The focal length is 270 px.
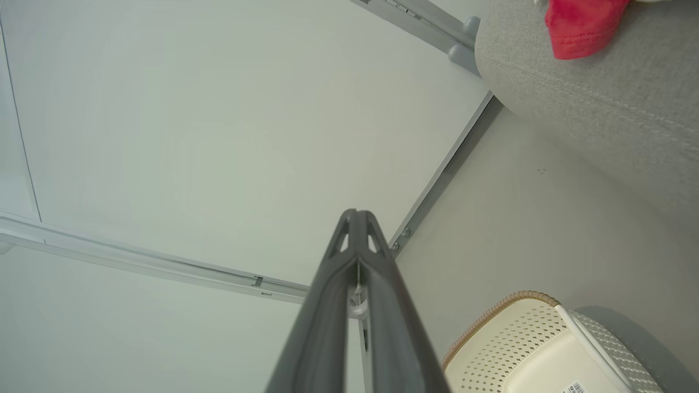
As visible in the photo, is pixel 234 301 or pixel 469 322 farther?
pixel 234 301

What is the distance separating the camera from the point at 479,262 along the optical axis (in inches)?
26.73

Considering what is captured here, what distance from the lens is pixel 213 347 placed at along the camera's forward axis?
2.475 feet

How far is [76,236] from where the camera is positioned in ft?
2.94

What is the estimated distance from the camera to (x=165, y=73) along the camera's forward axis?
25.63 inches

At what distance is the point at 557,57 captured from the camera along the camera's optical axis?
8.09 inches

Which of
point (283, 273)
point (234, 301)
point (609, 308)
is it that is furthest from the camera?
point (283, 273)

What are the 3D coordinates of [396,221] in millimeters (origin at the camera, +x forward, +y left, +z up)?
(953, -172, -90)

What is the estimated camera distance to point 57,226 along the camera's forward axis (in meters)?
0.87

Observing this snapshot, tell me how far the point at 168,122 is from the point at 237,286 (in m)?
0.57

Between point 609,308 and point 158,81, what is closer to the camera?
point 609,308

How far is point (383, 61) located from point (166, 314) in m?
0.94

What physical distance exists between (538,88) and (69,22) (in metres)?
0.94

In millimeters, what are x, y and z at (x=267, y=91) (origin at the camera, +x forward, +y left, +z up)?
(694, 210, 274)

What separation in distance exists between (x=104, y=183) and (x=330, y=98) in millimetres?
747

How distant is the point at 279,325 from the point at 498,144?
2.887ft

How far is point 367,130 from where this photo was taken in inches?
30.19

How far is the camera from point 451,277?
75.7 cm

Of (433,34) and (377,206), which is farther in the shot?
(377,206)

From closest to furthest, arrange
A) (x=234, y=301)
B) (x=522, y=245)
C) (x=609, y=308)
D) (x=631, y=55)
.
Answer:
(x=631, y=55) < (x=609, y=308) < (x=522, y=245) < (x=234, y=301)

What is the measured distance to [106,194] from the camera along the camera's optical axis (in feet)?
2.69

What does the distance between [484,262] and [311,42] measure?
0.69 m

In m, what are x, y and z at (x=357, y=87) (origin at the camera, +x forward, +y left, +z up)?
(0.701, -0.025, 0.288)
